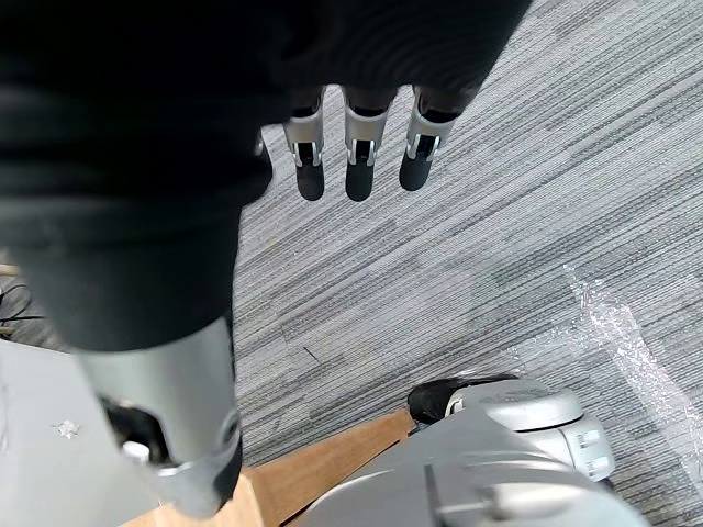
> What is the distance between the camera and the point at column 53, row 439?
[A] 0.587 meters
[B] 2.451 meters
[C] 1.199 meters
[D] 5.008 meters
A
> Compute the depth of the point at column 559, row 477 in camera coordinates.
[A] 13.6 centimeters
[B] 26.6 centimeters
A
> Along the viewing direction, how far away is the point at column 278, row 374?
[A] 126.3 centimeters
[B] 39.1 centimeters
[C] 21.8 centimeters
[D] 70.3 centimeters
D
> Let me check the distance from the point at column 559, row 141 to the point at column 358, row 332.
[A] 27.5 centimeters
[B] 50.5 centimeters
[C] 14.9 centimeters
B
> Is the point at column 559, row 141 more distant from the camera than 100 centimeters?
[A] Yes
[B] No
B
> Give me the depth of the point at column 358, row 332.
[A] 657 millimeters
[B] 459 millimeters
A
